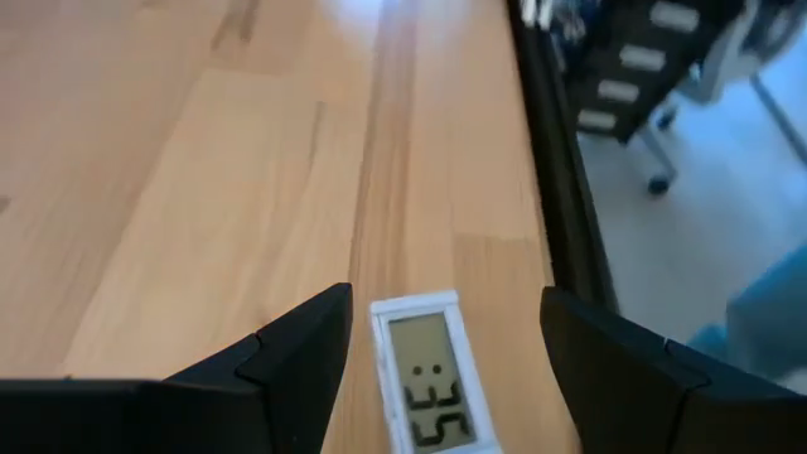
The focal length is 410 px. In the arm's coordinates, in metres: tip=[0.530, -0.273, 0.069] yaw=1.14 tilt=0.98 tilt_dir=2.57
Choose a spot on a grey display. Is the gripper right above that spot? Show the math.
Grey display: pixel (426, 377)
Spot straight below the gripper: (409, 357)
Error right in the image: about 0.006 m
Error up in the image: about -0.007 m
Image right, in the arm's axes = (cos(yaw), sin(yaw)) = (cos(1.14), sin(1.14)) = (0.418, 0.909)
Image up, in the arm's axes = (-sin(yaw), cos(yaw)) = (-0.909, 0.418)
Move = error right * image right + error up * image up = 0.006 * (0.418, 0.909) + (-0.007) * (-0.909, 0.418) = (0.009, 0.003) m
Target = tip + move = (0.530, -0.273) + (0.009, 0.003) = (0.539, -0.270) m
Distance to move = sqrt(0.009^2 + 0.003^2) = 0.009 m
Lined up (within 0.02 m)? 0.009 < 0.02, so yes
